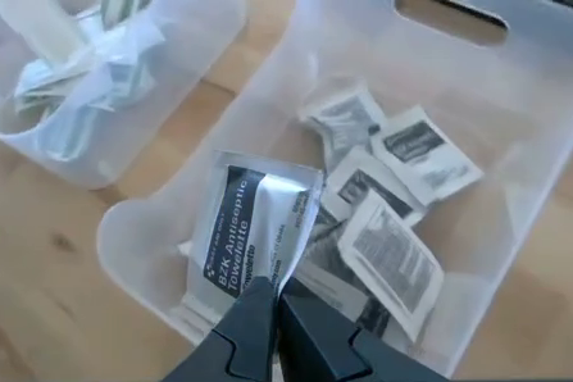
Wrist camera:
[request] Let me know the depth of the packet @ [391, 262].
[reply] About 18.7 cm
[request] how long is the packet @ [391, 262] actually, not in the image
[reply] About 5.5 cm
